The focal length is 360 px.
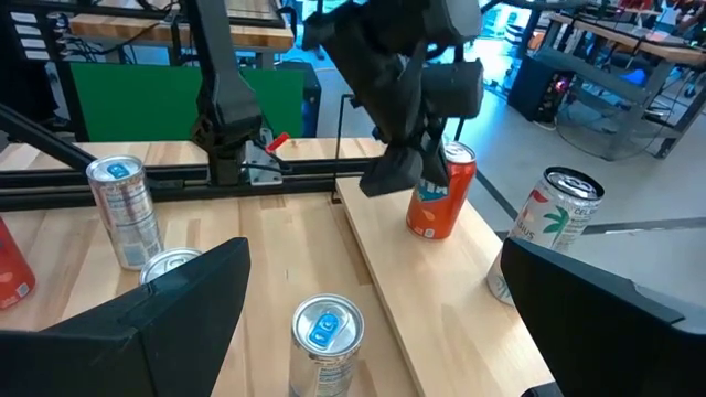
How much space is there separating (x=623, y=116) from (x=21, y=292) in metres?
3.64

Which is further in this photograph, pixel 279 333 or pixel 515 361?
pixel 279 333

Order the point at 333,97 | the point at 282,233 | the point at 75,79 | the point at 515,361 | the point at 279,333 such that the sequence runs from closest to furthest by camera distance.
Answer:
the point at 515,361 < the point at 279,333 < the point at 282,233 < the point at 75,79 < the point at 333,97

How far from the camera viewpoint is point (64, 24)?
1.34 metres

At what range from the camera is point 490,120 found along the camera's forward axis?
319.8 centimetres

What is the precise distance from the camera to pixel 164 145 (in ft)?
2.20

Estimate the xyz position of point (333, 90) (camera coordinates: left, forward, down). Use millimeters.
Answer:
(148, 3186, -926)

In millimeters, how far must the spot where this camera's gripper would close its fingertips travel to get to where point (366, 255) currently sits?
341

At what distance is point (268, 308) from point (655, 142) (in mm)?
3840

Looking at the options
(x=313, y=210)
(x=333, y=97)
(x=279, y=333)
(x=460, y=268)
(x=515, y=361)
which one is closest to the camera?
(x=515, y=361)

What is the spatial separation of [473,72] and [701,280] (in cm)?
231.6

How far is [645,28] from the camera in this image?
280.2 cm

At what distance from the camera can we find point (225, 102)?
47.5cm

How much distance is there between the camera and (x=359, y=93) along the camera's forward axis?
0.33 m

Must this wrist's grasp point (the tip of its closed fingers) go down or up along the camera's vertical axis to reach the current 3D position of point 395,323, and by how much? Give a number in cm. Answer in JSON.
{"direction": "down", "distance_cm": 11.4}

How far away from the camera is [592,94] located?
10.096 ft

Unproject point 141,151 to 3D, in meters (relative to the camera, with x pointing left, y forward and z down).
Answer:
(0.377, 0.645, -0.079)

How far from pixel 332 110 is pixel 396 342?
2.61 m

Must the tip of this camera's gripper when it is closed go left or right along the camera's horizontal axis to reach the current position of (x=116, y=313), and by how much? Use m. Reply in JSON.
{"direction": "left", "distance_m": 0.052}

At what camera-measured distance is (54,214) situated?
0.50 m

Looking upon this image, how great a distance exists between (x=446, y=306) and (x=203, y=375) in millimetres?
354

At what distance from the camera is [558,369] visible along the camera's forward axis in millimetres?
84

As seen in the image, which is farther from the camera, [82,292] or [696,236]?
[696,236]

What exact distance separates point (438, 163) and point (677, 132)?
11.531 feet

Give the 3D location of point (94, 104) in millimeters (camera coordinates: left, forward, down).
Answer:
(934, 1297, -332)

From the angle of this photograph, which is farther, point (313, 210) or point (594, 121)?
point (594, 121)

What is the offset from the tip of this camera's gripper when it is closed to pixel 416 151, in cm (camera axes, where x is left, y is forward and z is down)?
(-4.7, 20.6, -5.7)
